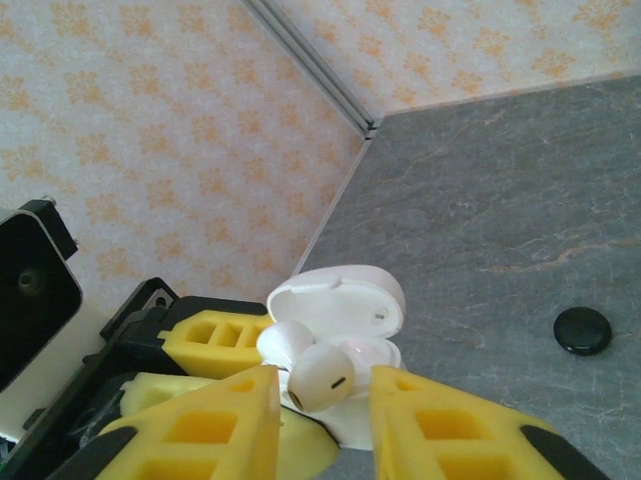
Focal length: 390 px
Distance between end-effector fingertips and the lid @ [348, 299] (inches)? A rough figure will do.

1

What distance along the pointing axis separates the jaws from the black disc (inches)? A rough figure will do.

9

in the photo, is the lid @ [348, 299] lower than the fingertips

no

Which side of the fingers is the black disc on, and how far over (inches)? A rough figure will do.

right: 10

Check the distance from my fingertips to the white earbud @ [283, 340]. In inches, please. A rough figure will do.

1

